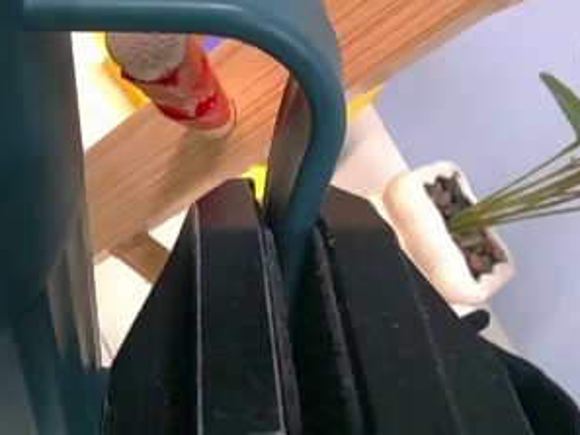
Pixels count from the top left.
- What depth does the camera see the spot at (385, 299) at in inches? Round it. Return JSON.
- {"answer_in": 3}
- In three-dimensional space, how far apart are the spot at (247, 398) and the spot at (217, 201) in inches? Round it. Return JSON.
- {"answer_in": 1}
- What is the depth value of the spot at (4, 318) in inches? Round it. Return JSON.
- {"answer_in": 3}
